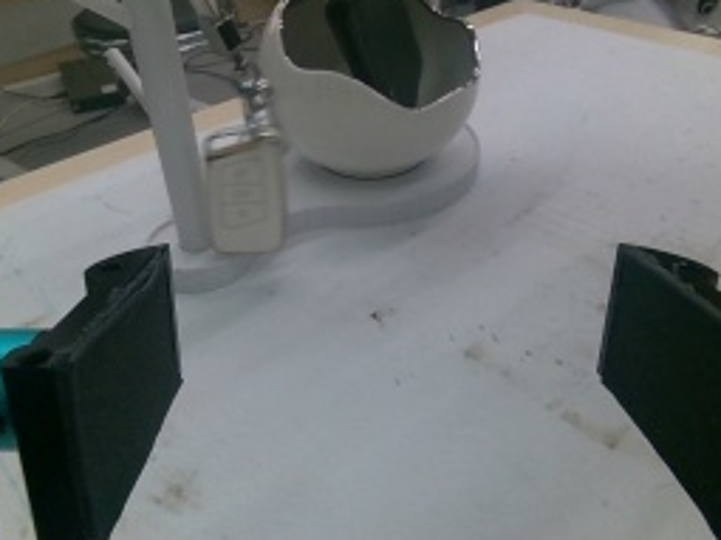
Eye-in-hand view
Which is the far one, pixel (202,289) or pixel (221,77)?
pixel (221,77)
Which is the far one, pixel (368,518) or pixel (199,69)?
pixel (199,69)
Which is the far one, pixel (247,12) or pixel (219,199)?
pixel (247,12)
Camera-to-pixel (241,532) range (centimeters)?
around 22 cm
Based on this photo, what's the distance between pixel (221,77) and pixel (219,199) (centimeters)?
around 210 cm
